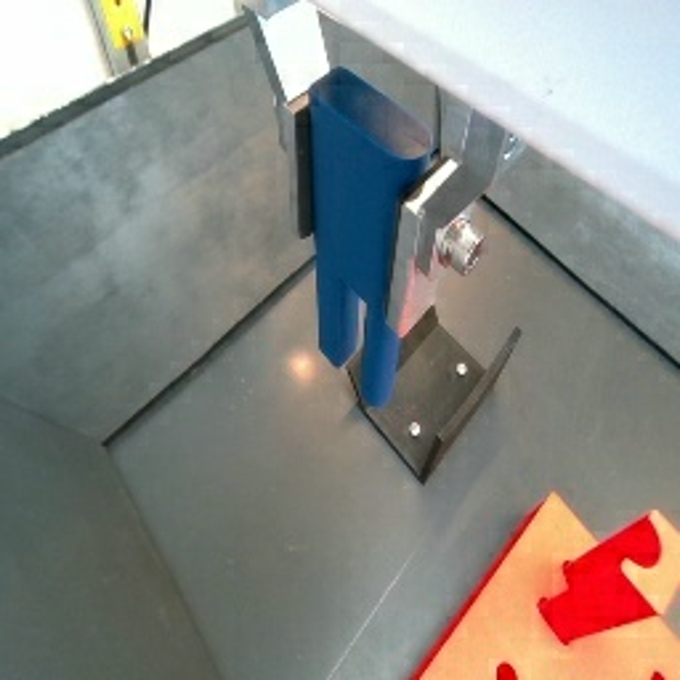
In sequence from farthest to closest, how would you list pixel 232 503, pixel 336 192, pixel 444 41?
pixel 232 503, pixel 336 192, pixel 444 41

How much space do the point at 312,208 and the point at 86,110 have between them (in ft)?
1.084

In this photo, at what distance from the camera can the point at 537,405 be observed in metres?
0.430

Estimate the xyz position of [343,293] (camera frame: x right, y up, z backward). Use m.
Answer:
(0.005, 0.015, -0.169)

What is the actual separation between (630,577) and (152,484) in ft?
1.193

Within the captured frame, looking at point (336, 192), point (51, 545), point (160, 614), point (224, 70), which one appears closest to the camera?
point (336, 192)

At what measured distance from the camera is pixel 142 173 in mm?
397

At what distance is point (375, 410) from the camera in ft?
1.378

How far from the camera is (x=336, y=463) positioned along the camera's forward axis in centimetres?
39.7

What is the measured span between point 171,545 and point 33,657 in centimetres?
12.0

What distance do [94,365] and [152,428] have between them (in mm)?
69

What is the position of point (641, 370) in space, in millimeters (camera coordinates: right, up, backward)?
(340, -23, -452)

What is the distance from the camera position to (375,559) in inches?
14.20

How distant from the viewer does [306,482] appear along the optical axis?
1.274 feet

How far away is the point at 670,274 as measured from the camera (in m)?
0.454

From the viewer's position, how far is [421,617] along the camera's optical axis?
13.49 inches

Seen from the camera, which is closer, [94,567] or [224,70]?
[94,567]

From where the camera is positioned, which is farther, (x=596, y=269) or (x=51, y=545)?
(x=596, y=269)

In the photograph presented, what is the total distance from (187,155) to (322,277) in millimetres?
310

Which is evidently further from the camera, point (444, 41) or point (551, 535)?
point (551, 535)

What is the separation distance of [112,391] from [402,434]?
0.913ft

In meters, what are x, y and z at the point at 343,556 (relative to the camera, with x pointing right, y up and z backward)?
(0.010, -0.139, -0.361)

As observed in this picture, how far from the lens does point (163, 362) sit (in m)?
0.414
